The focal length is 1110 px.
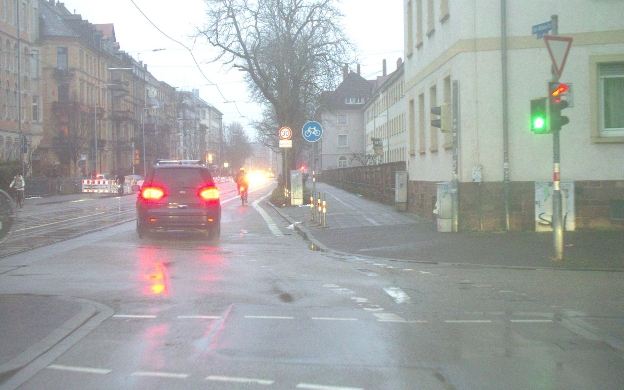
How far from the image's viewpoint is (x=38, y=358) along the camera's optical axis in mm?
9278

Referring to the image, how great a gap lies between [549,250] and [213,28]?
43.7m

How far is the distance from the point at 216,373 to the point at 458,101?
18608 mm

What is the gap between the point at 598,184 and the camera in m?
23.0

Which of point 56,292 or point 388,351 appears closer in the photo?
point 388,351

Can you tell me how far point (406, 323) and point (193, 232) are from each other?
13.3 metres

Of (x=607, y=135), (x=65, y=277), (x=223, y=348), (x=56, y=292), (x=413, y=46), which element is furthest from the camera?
(x=413, y=46)

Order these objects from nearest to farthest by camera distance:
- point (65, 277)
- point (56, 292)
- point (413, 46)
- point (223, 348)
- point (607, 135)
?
point (223, 348), point (56, 292), point (65, 277), point (607, 135), point (413, 46)

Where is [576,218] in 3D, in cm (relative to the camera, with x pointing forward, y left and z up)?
(2278, -546, -56)

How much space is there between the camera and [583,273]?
17.8 metres

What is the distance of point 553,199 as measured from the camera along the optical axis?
75.2 ft

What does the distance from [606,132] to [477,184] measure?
288 cm

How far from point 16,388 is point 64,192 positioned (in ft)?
228

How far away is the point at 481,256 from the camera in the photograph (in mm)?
20398

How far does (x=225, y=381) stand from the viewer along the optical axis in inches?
327

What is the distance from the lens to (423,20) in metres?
32.3

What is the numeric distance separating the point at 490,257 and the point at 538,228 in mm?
3613

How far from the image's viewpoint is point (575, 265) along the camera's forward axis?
60.7ft

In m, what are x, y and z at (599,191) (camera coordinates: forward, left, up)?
(22.93, -5.95, -0.02)

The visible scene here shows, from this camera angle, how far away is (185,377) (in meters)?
8.51

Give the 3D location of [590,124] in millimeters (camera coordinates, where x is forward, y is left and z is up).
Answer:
(23013, -5804, 1365)

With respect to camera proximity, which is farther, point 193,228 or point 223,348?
point 193,228

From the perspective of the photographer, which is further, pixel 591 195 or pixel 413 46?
pixel 413 46
